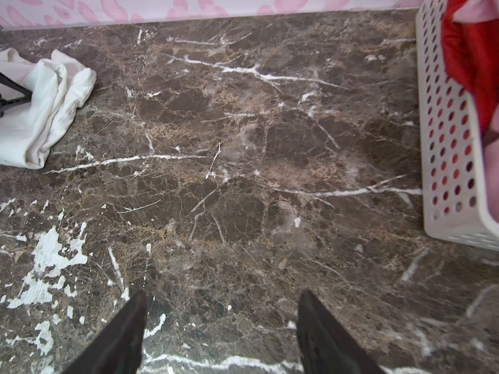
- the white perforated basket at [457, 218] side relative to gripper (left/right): right
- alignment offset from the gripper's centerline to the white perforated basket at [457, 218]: right by 0.203 m and down by 0.027 m
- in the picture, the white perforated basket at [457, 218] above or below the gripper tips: above
